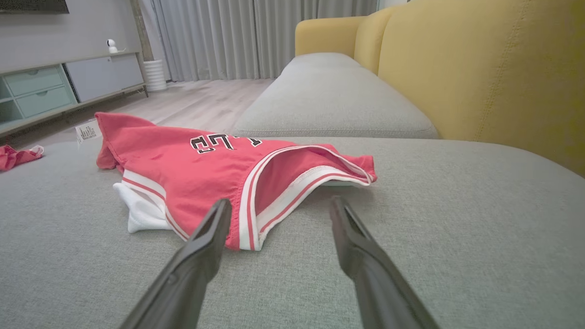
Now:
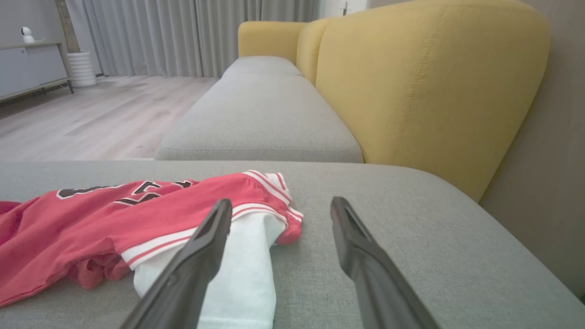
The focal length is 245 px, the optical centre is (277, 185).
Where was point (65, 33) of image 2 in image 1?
[141, 43]
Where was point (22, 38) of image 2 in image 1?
[108, 49]
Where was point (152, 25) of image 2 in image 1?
[215, 32]
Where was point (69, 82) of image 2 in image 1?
[144, 87]
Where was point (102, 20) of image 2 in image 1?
[172, 30]
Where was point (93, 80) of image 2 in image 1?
[164, 85]
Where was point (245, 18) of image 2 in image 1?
[302, 19]
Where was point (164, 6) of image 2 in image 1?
[226, 13]
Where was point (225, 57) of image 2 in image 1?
[280, 59]
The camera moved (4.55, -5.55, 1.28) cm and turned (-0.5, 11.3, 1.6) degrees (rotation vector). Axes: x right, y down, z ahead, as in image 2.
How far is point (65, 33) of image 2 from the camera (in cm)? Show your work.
Match in image 1: (141, 43)
Lens distortion: too large to triangulate
Depth by eye ~ 261.5 cm
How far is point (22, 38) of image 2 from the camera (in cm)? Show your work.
Match in image 1: (108, 49)
Lens distortion: too large to triangulate
Depth by eye ~ 221.0 cm
